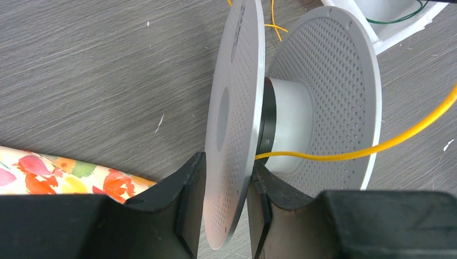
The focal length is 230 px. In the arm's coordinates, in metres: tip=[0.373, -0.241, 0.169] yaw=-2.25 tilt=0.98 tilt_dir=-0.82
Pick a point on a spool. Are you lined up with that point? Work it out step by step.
Spool: pixel (324, 81)
Where the gripper would land if lowered vertically: (224, 158)
Gap right in the picture ≈ 0.065 m
Gap up in the picture ≈ 0.051 m
Picture right, in the arm's axes = (cos(yaw), sin(yaw)) = (cos(-2.25), sin(-2.25)) = (-0.628, -0.778)
Picture up, in the arm's axes = (-sin(yaw), cos(yaw)) = (0.778, -0.628)
Move = gap right · picture right + gap up · picture up = 0.065 · (-0.628, -0.778) + 0.051 · (0.778, -0.628) = (-0.001, -0.083) m
Target = tip + move = (0.373, -0.241) + (-0.001, -0.083) = (0.372, -0.324) m
Length of the move = √((-0.001)² + (-0.083)²) = 0.083 m
Lined up (within 0.02 m)? 0.083 ≥ 0.02, so no
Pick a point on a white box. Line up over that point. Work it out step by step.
White box: pixel (399, 35)
Where the gripper would land if lowered vertically: (224, 158)
Gap right in the picture ≈ 0.231 m
Gap up in the picture ≈ 0.145 m
Picture right, in the arm's axes = (cos(yaw), sin(yaw)) = (cos(-2.25), sin(-2.25)) = (-0.628, -0.778)
Picture up, in the arm's axes = (-sin(yaw), cos(yaw)) = (0.778, -0.628)
Move = gap right · picture right + gap up · picture up = 0.231 · (-0.628, -0.778) + 0.145 · (0.778, -0.628) = (-0.032, -0.271) m
Target = tip + move = (0.373, -0.241) + (-0.032, -0.271) = (0.341, -0.512) m
Length of the move = √((-0.032)² + (-0.271)²) = 0.273 m
Lined up already (within 0.02 m)? 0.273 ≥ 0.02, so no
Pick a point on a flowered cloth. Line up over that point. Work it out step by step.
Flowered cloth: pixel (54, 175)
Where the gripper would land if lowered vertically: (224, 158)
Gap right in the picture ≈ -0.161 m
Gap up in the picture ≈ -0.021 m
Picture right, in the arm's axes = (cos(yaw), sin(yaw)) = (cos(-2.25), sin(-2.25)) = (-0.628, -0.778)
Picture up, in the arm's axes = (-sin(yaw), cos(yaw)) = (0.778, -0.628)
Move = gap right · picture right + gap up · picture up = -0.161 · (-0.628, -0.778) + (-0.021) · (0.778, -0.628) = (0.085, 0.138) m
Target = tip + move = (0.373, -0.241) + (0.085, 0.138) = (0.458, -0.103) m
Length of the move = √(0.085² + 0.138²) = 0.162 m
Lined up already (within 0.02 m)? 0.162 ≥ 0.02, so no
